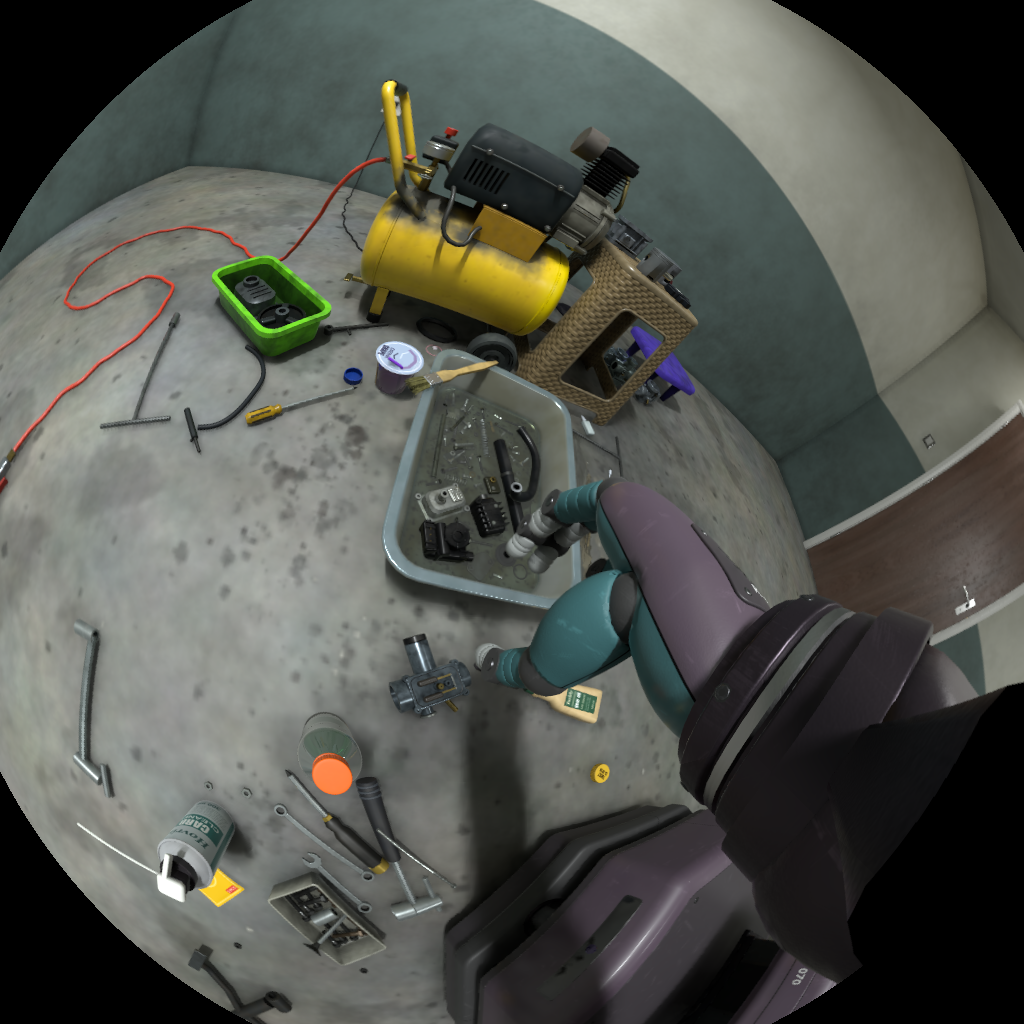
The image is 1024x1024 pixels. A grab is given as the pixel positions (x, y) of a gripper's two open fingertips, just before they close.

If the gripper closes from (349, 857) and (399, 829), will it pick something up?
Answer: Yes

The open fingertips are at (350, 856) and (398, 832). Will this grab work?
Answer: Yes

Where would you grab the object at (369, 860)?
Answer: [[349, 858], [402, 833]]

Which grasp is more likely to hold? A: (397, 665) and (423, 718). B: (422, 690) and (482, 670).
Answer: A

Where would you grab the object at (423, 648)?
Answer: [[443, 708], [450, 655]]

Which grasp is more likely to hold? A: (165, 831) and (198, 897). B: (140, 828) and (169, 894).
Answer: A

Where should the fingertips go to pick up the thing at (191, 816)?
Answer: [[145, 850], [219, 880]]

